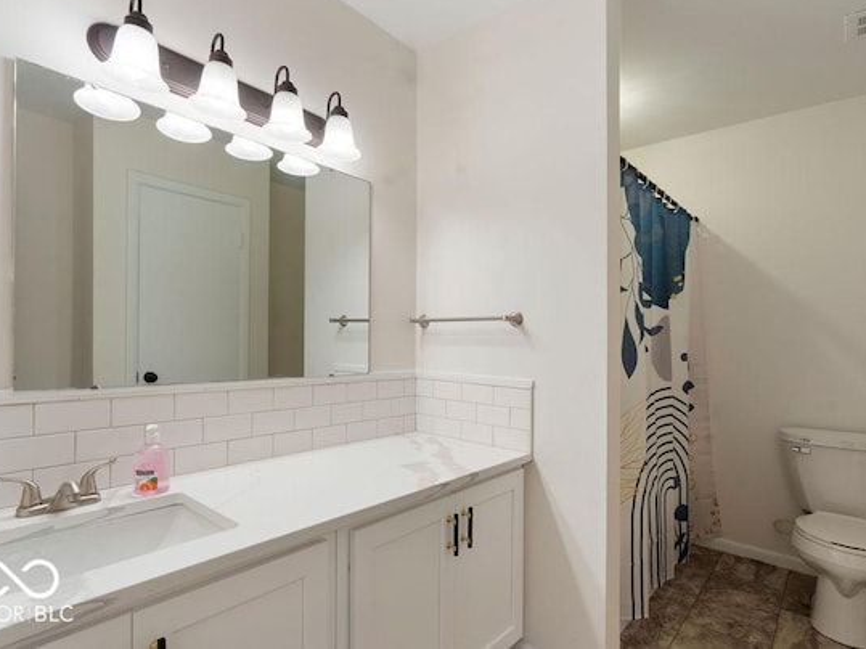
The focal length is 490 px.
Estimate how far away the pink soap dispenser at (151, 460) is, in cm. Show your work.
Endpoints: (152, 424), (151, 494)
Actual size: about 17.8 cm
Apparent size = sqrt((152 - 151)^2 + (494 - 424)^2) = 70 px
Depth = focal length * actual size / apparent size = 490 * 17.8 / 70 = 124.6 cm
